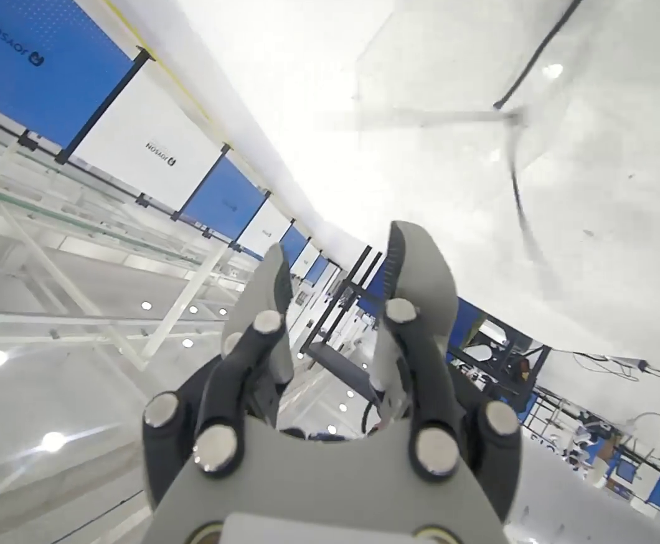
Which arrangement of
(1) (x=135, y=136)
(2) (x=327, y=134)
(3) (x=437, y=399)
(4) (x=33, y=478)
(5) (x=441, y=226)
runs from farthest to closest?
1. (4) (x=33, y=478)
2. (1) (x=135, y=136)
3. (5) (x=441, y=226)
4. (2) (x=327, y=134)
5. (3) (x=437, y=399)

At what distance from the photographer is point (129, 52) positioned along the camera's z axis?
2223mm

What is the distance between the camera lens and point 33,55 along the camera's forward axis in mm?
1718

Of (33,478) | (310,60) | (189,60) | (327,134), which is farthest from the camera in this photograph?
(33,478)

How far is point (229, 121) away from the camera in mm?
2756

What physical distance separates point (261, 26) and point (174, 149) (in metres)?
3.62

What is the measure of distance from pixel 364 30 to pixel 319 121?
137 mm

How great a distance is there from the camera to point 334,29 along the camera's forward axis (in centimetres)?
17.6

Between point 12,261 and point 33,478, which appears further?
point 12,261

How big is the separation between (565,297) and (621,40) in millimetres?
300

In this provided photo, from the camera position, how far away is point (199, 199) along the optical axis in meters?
3.95

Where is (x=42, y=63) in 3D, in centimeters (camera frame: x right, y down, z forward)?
(-204.1, -146.8, 179.6)

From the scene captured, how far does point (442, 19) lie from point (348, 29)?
2.48 inches

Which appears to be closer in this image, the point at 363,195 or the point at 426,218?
the point at 426,218

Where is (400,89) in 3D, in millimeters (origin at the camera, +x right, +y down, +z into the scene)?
(50, -124, 194)

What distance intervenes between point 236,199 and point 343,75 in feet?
15.35

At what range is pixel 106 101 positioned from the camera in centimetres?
232.4

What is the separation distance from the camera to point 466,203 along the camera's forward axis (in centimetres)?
27.8

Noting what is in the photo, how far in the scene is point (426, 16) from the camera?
13.6 cm

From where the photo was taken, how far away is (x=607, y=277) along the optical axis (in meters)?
0.25

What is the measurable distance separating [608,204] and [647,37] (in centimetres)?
11.2

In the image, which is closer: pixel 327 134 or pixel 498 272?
pixel 327 134

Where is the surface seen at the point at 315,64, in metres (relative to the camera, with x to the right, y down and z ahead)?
(-0.008, -0.161, 0.218)
